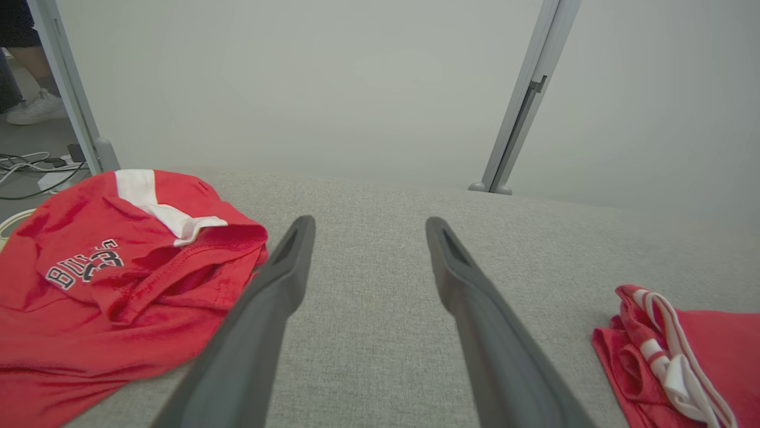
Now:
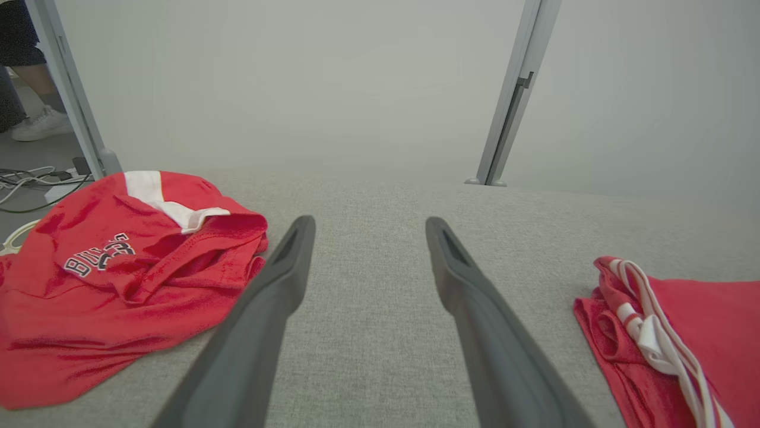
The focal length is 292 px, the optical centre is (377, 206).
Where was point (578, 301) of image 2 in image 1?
[598, 331]
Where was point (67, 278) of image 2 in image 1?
[49, 288]
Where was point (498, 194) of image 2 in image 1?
[508, 204]
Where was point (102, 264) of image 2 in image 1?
[87, 275]
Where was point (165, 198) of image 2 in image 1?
[158, 201]
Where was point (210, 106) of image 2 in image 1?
[210, 97]
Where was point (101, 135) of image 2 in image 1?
[96, 123]
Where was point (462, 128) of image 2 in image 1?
[470, 131]
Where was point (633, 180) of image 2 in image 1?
[641, 190]
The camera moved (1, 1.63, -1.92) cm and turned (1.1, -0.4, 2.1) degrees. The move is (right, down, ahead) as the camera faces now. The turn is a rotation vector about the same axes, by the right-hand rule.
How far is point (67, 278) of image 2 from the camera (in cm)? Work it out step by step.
Same point in image 1: (49, 288)
Lens distortion: too large to triangulate
Depth ≈ 22.2 cm
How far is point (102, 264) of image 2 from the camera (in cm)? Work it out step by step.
Same point in image 1: (87, 275)
Lens distortion: too large to triangulate
Depth ≈ 22.4 cm
